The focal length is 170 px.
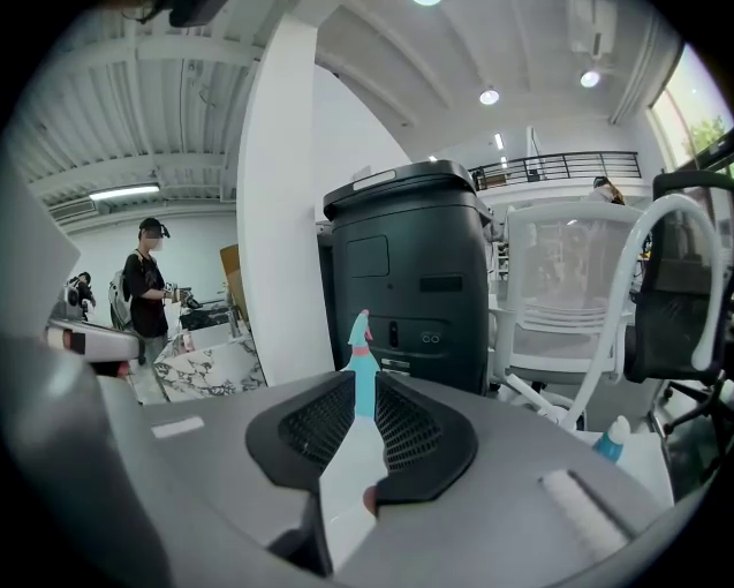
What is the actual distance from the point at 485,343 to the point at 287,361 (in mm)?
637

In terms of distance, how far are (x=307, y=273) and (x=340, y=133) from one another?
2013mm

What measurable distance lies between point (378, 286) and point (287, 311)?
0.984ft

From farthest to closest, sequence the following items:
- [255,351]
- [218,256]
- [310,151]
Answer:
[218,256], [255,351], [310,151]

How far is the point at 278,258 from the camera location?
0.494 meters

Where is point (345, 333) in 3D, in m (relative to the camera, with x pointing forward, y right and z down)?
(0.652, -0.083, 0.152)

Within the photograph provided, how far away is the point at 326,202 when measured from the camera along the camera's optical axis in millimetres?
524

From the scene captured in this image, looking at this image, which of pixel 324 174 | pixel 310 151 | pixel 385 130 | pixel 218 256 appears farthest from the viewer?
pixel 218 256

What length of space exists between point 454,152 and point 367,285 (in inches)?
250.41

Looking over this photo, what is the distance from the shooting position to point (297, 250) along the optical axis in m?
0.538

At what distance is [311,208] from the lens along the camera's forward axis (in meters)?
0.558

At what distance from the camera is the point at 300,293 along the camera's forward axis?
1.814ft

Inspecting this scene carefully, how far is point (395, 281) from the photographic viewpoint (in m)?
0.508

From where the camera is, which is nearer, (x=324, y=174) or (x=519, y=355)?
(x=519, y=355)

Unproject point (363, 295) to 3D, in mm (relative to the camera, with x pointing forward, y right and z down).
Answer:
(574, -11, 6)

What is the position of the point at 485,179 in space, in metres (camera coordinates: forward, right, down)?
(4.007, 3.556, -3.419)

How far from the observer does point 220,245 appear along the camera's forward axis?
115.74 inches

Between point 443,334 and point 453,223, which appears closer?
point 453,223

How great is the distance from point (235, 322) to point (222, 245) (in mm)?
3389

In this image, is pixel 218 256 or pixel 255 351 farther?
pixel 218 256

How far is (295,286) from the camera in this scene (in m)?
0.540

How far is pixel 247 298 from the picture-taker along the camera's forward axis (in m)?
0.534

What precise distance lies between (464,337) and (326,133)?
7.172ft
